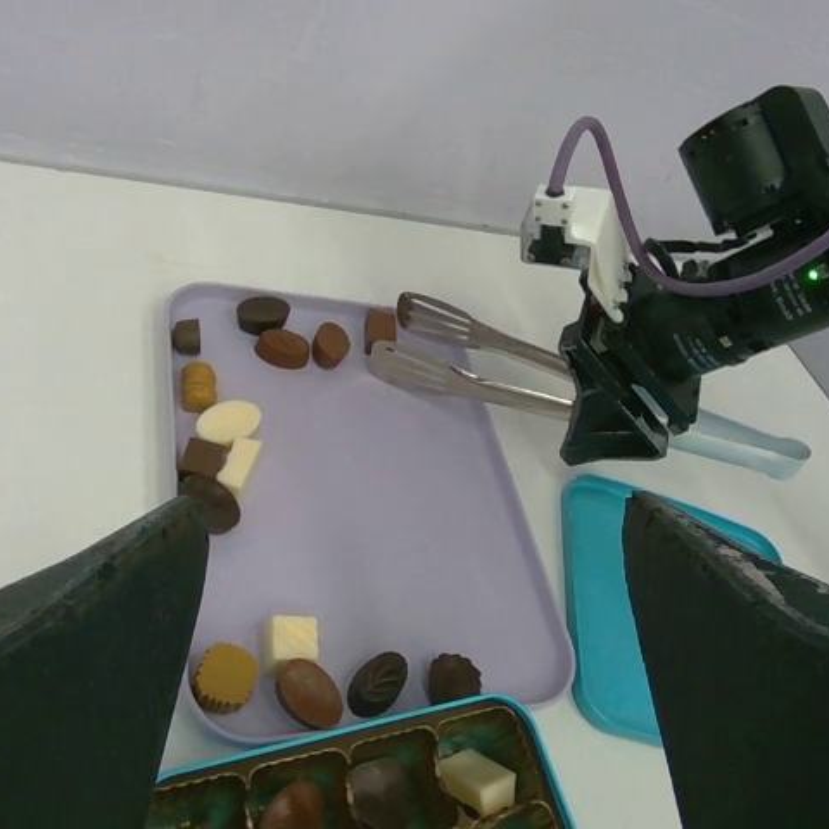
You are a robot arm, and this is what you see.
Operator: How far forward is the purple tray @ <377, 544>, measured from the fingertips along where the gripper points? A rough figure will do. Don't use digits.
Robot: fourteen centimetres
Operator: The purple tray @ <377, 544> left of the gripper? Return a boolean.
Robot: true
